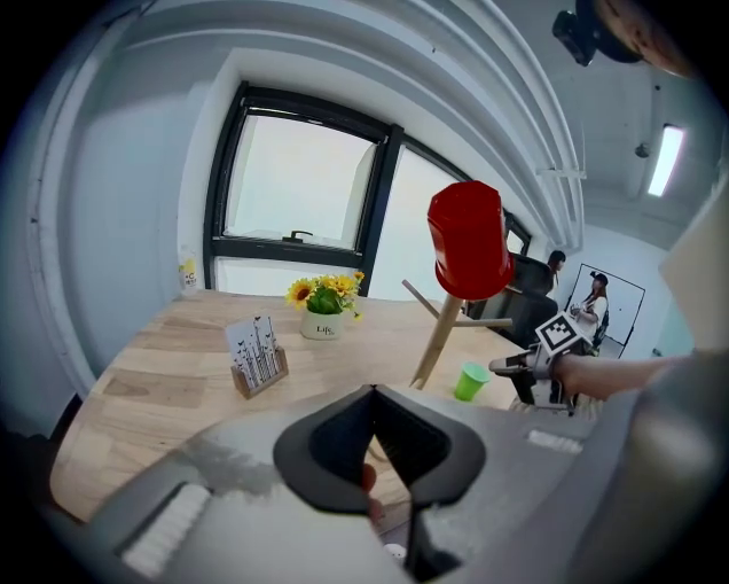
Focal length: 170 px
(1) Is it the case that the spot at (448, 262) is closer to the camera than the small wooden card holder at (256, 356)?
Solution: Yep
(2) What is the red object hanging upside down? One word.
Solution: Cup
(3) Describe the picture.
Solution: A fisheye view over a gripper shows a light wooden table by a window, with a pot of yellow flowers, a card in a wooden stand, a wooden rack with a red cup on it and a green cup beside it, while people are visible in the background.
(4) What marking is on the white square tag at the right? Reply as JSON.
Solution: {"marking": "black and white square fiducial pattern"}
